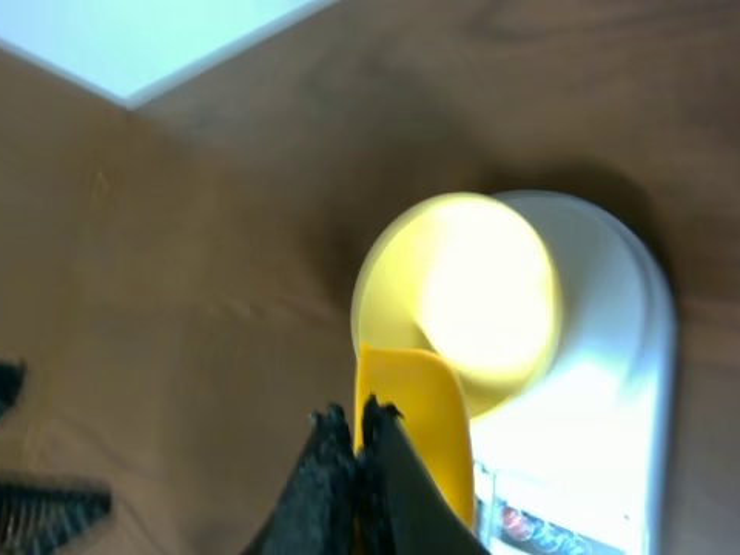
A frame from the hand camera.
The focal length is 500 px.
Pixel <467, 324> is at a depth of 296 millimeters.
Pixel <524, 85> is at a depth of 355 millimeters.
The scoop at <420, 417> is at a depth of 117 millimeters.
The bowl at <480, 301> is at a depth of 292 millimeters.
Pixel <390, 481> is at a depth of 70 millimeters.
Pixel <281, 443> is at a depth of 423 millimeters.
